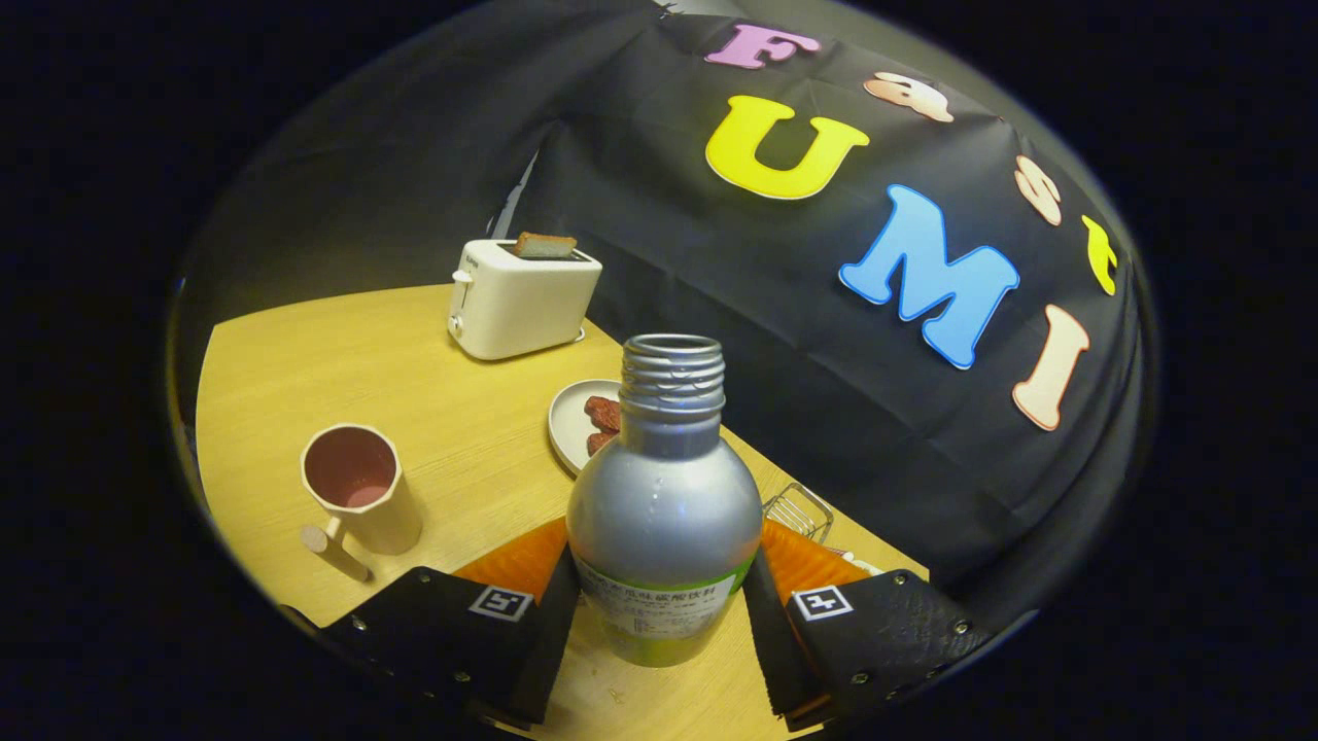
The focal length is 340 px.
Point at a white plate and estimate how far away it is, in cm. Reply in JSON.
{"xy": [573, 418], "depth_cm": 43.2}
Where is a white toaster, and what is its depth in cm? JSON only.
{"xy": [519, 297], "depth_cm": 42.9}
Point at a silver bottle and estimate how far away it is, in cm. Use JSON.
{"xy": [665, 505], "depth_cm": 8.6}
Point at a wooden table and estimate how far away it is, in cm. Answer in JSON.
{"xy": [412, 359], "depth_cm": 40.0}
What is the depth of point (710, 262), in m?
0.617
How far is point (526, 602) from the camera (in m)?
0.068
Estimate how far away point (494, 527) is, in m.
0.259
